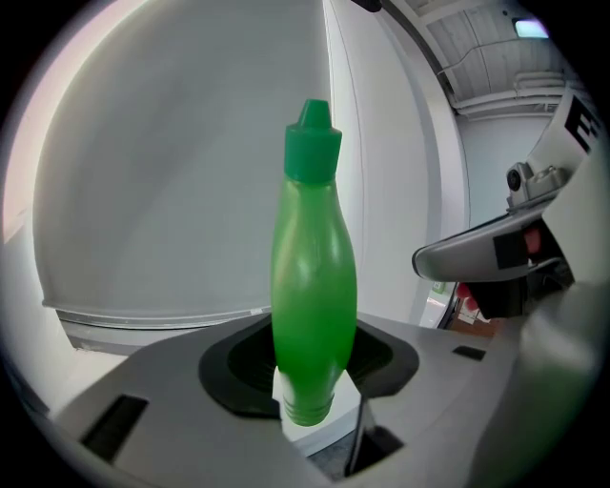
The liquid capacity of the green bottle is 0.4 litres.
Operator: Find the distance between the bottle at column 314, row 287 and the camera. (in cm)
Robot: ~6.2 centimeters
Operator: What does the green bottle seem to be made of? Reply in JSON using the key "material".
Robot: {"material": "plastic"}
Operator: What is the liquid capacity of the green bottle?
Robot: 0.4 litres
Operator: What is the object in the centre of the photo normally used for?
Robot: Holding and dispensing liquid or sauce
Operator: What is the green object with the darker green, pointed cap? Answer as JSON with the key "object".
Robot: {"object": "bottle"}
